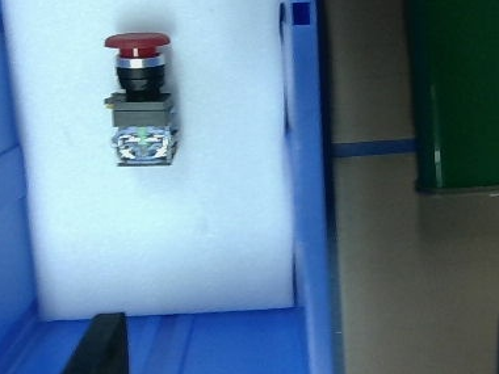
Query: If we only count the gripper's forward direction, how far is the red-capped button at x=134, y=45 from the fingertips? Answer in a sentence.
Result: The fingertips would draw even with the red-capped button at x=134, y=45 after a forward move of 0.209 m.
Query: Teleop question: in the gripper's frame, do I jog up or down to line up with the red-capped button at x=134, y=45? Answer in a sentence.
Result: For pointing at the red-capped button at x=134, y=45, the required vertical shift in the gripper frame is up.
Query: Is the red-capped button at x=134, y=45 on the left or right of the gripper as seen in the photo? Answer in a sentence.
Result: For alignment with the red-capped button at x=134, y=45, the direction of travel is left.
